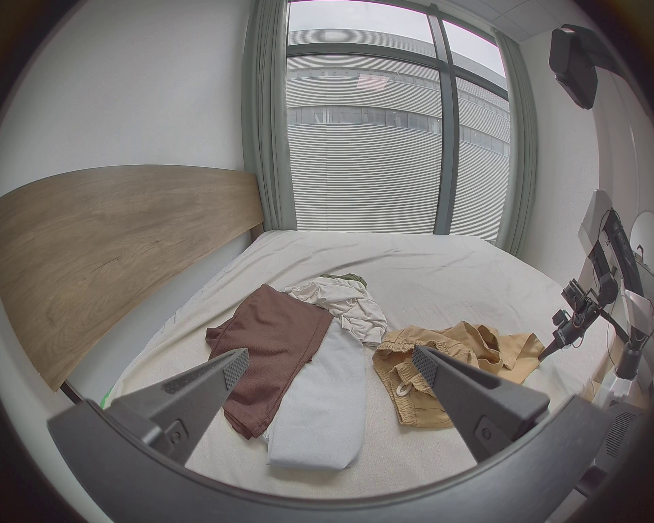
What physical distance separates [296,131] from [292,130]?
0.099ft

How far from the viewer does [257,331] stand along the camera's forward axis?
1.209 feet

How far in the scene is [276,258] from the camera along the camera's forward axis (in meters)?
0.88

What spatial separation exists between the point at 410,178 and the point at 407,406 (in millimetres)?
1604

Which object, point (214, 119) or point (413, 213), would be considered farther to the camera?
point (413, 213)

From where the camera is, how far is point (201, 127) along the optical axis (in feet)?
2.08

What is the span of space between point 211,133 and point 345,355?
3.937 ft

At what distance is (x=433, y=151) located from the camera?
126.6cm

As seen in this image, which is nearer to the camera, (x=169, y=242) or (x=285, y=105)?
(x=169, y=242)

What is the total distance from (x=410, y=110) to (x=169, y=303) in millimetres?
2034

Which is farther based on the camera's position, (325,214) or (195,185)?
(325,214)

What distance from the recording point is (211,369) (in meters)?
0.06

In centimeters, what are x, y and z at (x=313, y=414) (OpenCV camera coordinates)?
(-2.4, 25.3, 23.5)

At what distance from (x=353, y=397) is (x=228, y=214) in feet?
3.22

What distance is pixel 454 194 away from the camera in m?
1.29

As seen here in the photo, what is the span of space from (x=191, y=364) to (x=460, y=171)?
2030 millimetres

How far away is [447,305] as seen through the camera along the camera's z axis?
0.53 m

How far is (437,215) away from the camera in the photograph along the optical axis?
1.48m

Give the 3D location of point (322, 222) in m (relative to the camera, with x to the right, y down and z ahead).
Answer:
(-0.046, -0.345, 1.504)

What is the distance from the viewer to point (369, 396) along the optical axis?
0.29m

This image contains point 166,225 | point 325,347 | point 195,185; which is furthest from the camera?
point 195,185

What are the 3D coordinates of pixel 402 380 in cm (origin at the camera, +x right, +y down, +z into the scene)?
(15.0, 23.5, 29.3)

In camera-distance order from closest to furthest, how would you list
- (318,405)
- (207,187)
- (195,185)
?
(318,405), (195,185), (207,187)
